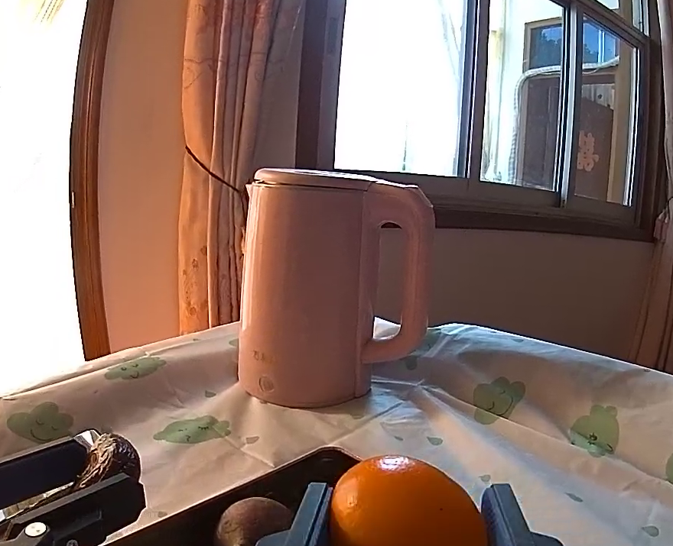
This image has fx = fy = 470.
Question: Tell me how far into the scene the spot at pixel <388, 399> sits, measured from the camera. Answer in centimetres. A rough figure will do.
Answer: 44

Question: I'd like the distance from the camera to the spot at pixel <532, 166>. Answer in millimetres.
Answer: 1688

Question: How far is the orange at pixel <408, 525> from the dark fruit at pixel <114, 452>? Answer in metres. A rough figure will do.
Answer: 0.12

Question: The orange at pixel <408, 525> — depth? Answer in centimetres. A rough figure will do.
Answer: 9

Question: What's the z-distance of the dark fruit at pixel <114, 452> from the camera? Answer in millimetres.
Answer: 153

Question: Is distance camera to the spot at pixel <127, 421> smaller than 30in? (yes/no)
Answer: yes

